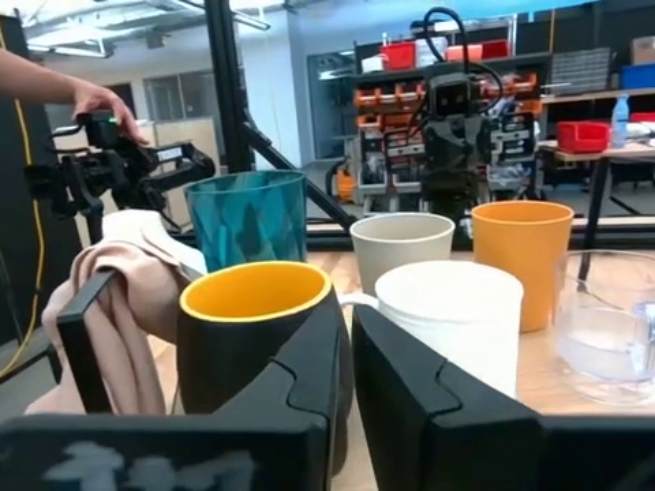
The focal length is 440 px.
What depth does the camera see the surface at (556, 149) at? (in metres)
Maybe 2.22 metres.
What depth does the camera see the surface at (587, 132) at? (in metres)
Maybe 2.09 metres.
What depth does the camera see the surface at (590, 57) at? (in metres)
Maybe 3.74 metres.
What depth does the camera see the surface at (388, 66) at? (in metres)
Maybe 2.25 metres.
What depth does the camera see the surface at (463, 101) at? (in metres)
Maybe 0.58 metres.
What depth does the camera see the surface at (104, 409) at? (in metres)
Maybe 0.19 metres.
